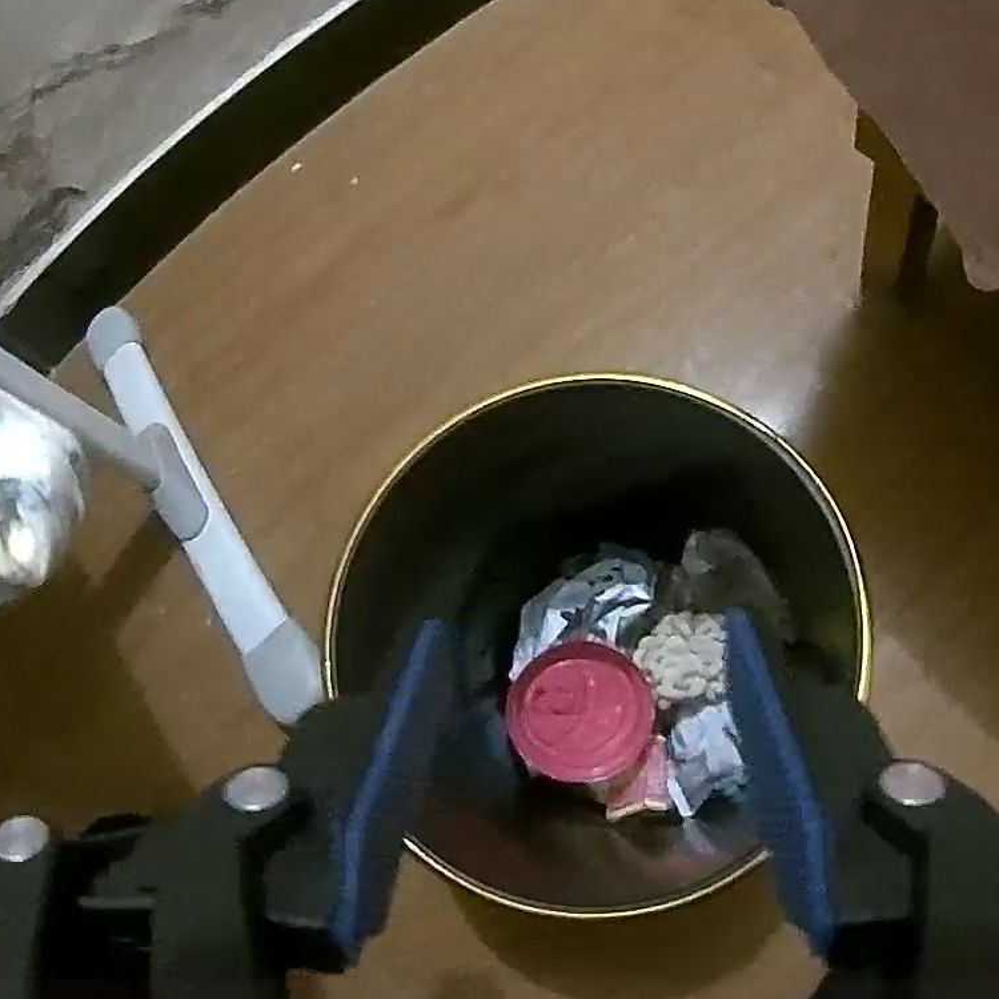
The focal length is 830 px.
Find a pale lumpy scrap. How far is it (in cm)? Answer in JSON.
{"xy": [685, 658], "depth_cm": 50.8}
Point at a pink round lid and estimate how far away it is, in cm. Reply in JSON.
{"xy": [581, 709], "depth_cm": 48.5}
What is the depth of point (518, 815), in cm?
46.3
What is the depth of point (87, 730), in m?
0.645
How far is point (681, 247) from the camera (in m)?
0.728
